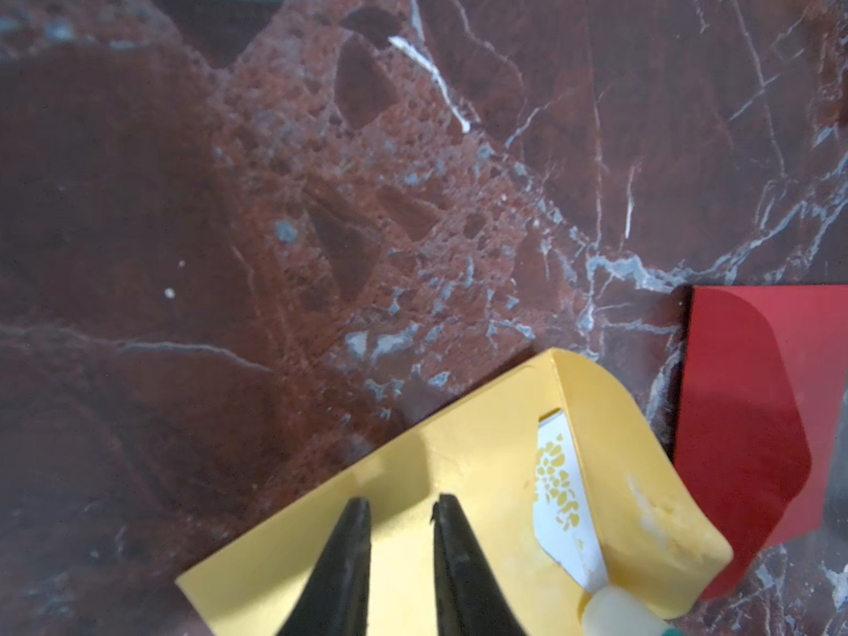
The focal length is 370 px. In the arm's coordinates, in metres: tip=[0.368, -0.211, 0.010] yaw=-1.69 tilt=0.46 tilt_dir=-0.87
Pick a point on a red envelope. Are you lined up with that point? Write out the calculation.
Red envelope: pixel (769, 341)
Spot straight below the gripper: (395, 503)
Error right in the picture ≈ 0.119 m
Error up in the picture ≈ 0.036 m
Picture right, in the arm's axes = (cos(yaw), sin(yaw)) = (cos(-1.69), sin(-1.69)) = (-0.119, -0.993)
Picture up, in the arm's axes = (-sin(yaw), cos(yaw)) = (0.993, -0.119)
Move = error right × picture right + error up × picture up = 0.119 × (-0.119, -0.993) + 0.036 × (0.993, -0.119) = (0.022, -0.122) m
New position = tip + move = (0.368, -0.211) + (0.022, -0.122) = (0.390, -0.333) m
Length of the move = √(0.022² + (-0.122)²) = 0.124 m
Lined up (within 0.02 m)? 0.124 ≥ 0.02, so no
